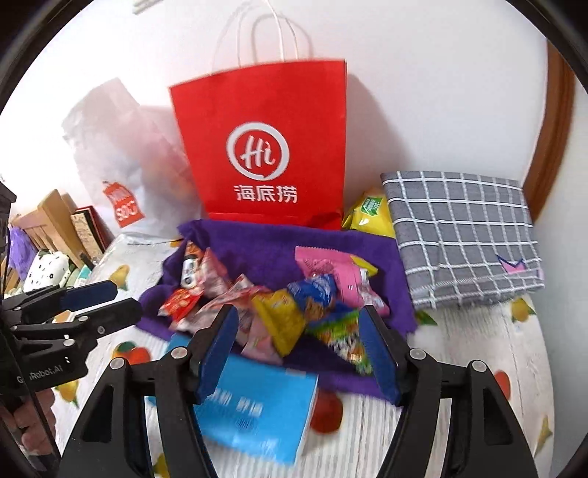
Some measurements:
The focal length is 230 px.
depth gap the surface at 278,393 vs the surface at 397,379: 4 inches
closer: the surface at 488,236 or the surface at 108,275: the surface at 488,236
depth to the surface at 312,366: 9 inches
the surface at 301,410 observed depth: 6 inches
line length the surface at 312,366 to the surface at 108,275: 17 inches
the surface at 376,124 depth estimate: 13 inches
